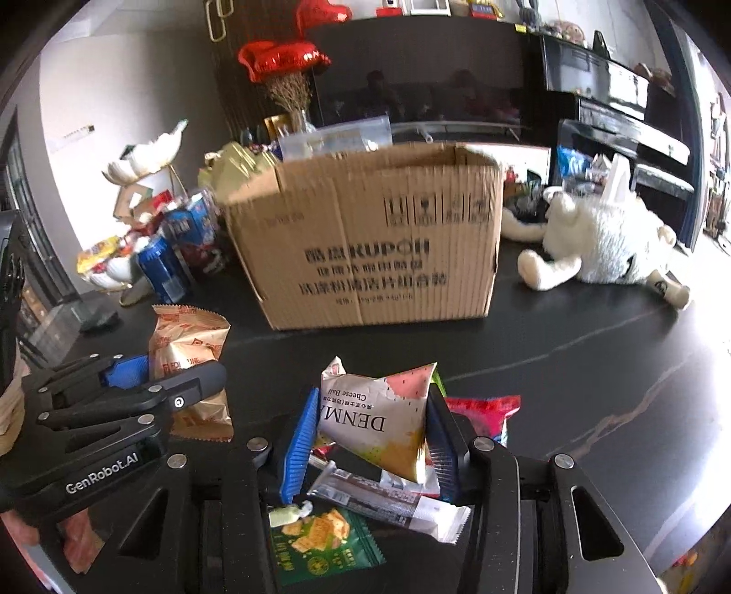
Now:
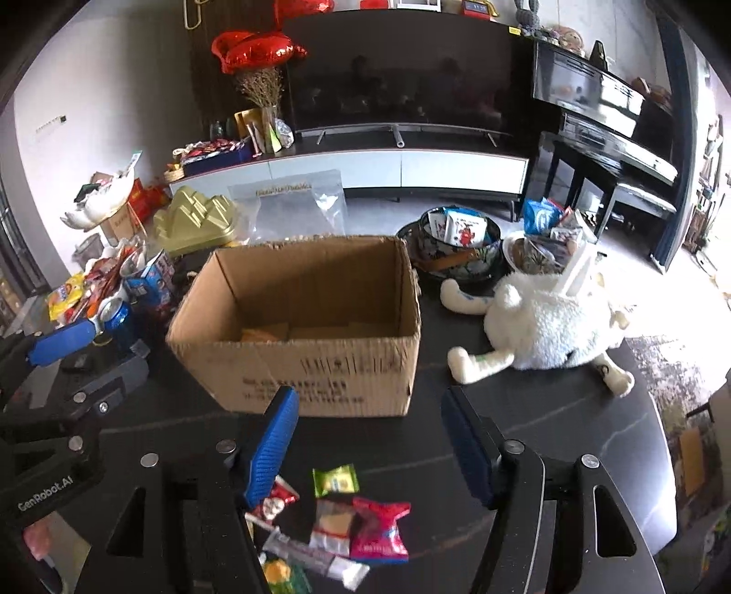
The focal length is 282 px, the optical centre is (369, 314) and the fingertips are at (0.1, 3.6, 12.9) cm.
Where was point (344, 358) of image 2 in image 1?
[432, 195]
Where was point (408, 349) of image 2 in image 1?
[496, 185]
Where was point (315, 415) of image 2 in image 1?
[385, 320]
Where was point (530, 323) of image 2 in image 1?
[590, 221]
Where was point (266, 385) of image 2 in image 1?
[334, 258]
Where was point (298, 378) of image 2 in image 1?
[375, 238]
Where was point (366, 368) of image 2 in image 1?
[454, 213]
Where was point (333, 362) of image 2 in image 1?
[420, 201]
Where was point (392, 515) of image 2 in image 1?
[500, 412]
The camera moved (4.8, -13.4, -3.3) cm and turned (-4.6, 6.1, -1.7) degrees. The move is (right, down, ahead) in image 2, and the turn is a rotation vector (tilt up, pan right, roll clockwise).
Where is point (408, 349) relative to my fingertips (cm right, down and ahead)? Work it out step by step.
In image 1: (496, 185)
Lens distortion: too large to triangulate
Depth by eye ≈ 21.1 cm
Right of the camera = (x - centre x) × depth / focal length = (408 - 369) × 21.1 / 282 = 2.9 cm
Down from the camera = (y - centre y) × depth / focal length = (349 - 314) × 21.1 / 282 = 2.6 cm
Offset = (right, down, depth) - fingertips = (2.9, 2.6, 21.1) - (0.1, 3.6, 12.9) = (2.8, -1.0, 8.2) cm
Would closing now pinch that exact spot? no
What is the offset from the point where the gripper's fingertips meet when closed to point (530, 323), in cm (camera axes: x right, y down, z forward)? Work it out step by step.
In image 1: (590, 221)
Lens distortion: too large to triangulate
Depth by eye ≈ 30.1 cm
Right of the camera ≈ 19.4 cm
Down from the camera ≈ 1.1 cm
Offset = (right, down, depth) - fingertips = (19.4, 1.1, 30.1) - (0.1, 3.6, 12.9) = (19.3, -2.5, 17.2) cm
Would closing now pinch that exact spot? no
